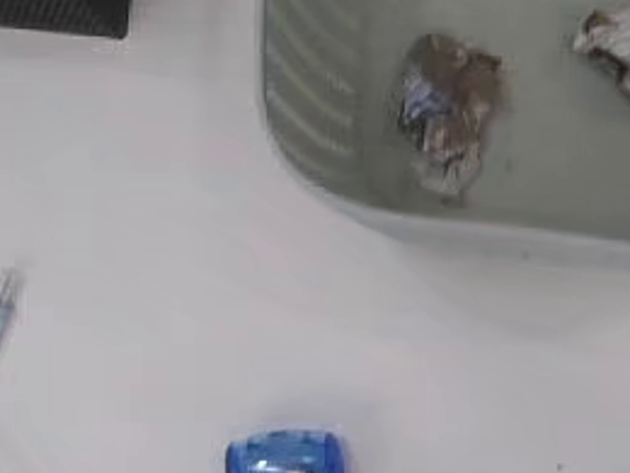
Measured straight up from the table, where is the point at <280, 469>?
approximately 0.018 metres
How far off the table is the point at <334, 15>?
approximately 0.028 metres
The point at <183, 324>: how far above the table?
approximately 0.000 metres
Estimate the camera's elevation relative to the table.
approximately 0.383 metres
